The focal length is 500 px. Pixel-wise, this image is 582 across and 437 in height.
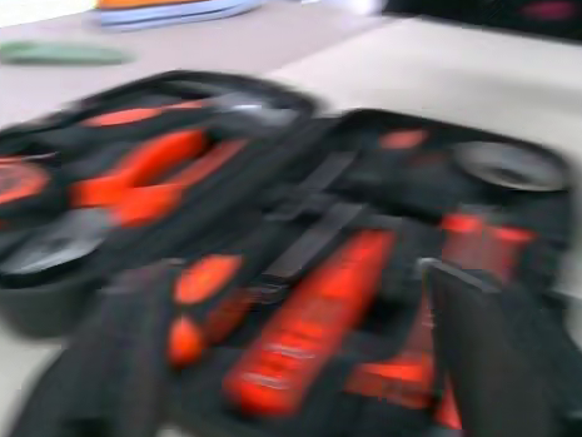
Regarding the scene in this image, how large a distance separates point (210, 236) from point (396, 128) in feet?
0.514

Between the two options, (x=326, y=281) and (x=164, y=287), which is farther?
(x=326, y=281)

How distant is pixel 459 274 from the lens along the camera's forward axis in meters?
0.095

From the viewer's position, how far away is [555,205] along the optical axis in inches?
9.57

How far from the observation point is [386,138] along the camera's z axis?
0.974 feet

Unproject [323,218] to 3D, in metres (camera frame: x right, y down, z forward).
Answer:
(0.014, 0.000, 0.219)

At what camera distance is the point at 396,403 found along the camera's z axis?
0.142 m

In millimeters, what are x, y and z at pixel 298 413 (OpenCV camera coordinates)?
(2, 55, 135)

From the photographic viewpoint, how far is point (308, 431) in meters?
0.132

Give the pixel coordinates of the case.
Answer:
(25, 306)

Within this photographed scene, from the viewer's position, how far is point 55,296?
0.543 feet

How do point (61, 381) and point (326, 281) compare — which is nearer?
point (61, 381)

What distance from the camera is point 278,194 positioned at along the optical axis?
9.06 inches

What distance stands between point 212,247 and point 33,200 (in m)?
0.082

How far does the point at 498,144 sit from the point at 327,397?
0.202 m

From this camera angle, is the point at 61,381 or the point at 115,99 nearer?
the point at 61,381

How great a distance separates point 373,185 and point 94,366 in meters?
0.196

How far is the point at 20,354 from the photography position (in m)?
0.166
